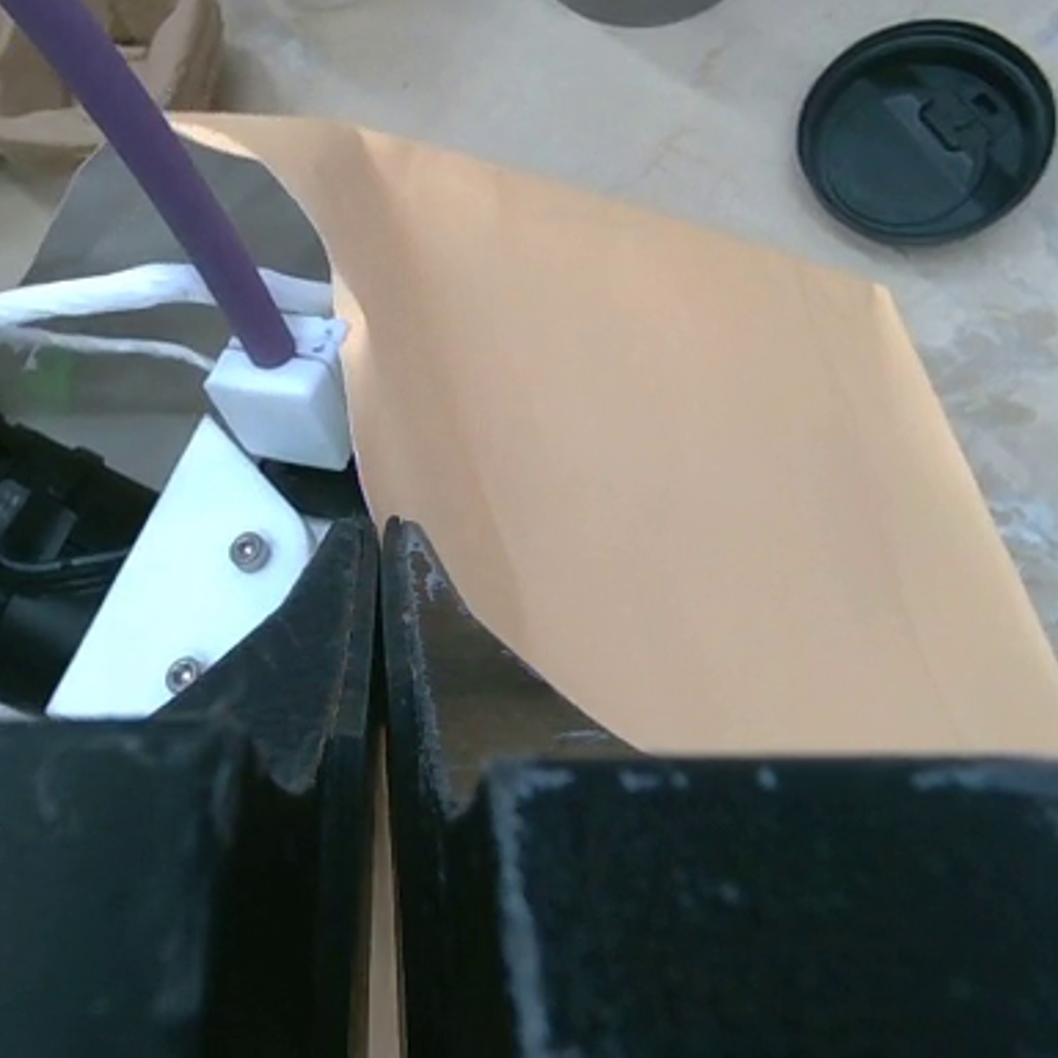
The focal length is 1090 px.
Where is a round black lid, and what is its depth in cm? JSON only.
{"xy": [929, 119], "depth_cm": 43.0}
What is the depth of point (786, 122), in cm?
45.2
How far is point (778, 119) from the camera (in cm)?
45.3
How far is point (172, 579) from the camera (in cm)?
16.0
